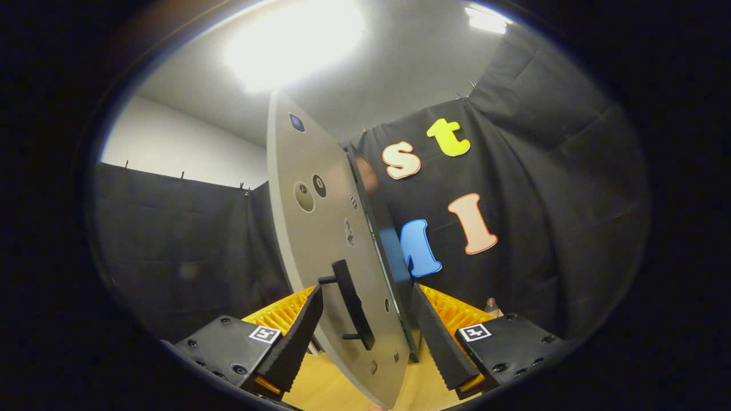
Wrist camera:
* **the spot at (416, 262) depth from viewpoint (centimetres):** 70.2
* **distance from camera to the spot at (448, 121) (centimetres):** 72.7
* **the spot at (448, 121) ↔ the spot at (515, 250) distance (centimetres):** 71.8
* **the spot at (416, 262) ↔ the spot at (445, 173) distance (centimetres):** 42.7
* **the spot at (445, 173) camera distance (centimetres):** 70.9
